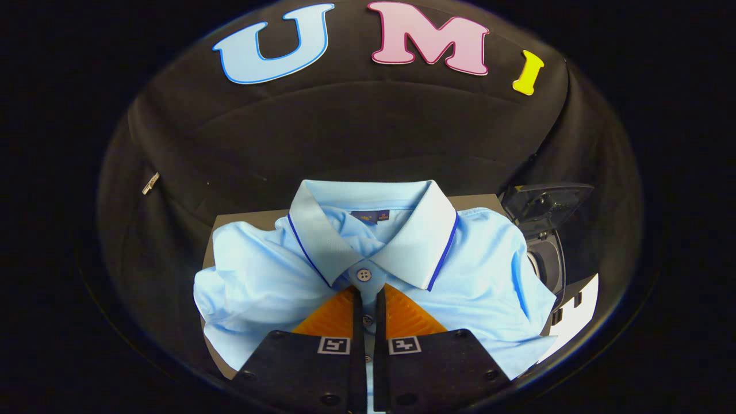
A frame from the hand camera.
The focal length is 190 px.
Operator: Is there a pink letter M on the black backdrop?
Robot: Yes, there is.
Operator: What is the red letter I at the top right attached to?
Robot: The letter I is yellow, not red, and it is on the black cloth backdrop.
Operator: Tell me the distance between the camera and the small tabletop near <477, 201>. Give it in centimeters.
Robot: 20.6cm.
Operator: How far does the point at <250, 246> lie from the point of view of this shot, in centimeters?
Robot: 15.2cm.
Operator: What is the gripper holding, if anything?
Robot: Nothing clearly; its fingers are open
